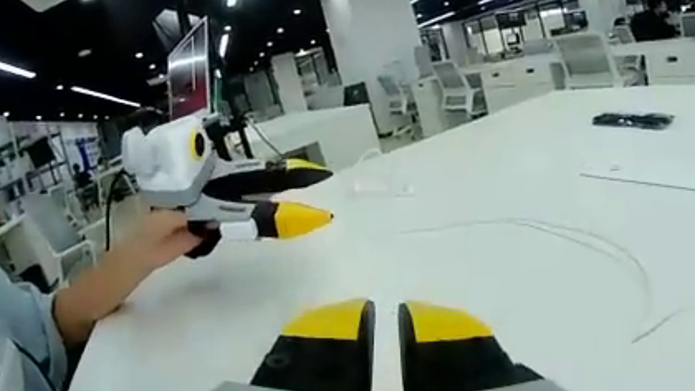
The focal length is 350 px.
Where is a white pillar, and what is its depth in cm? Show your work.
Location: (366, 5)
Endpoints: (336, 61), (419, 39)
Size in pixels = sqrt((419 - 336)**2 + (61 - 39)**2) = 86 px
Physical size ~ 120.8 cm
Depth = focal length * physical size / size in pixels = 350 * 120.8 / 86 = 491.6 cm
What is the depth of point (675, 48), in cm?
149.5
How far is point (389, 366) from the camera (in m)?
0.182
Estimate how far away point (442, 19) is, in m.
5.376
